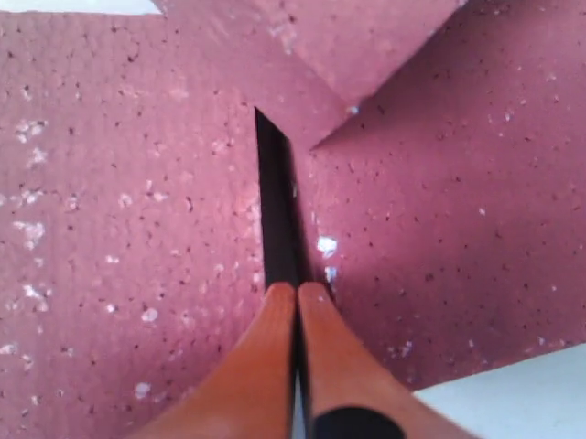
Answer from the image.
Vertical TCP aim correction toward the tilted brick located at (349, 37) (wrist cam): up
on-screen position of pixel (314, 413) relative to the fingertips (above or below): below
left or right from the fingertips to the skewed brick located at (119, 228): left
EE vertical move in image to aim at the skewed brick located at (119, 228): up
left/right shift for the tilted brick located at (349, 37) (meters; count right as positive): 0.01
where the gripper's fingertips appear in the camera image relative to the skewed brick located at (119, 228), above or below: below
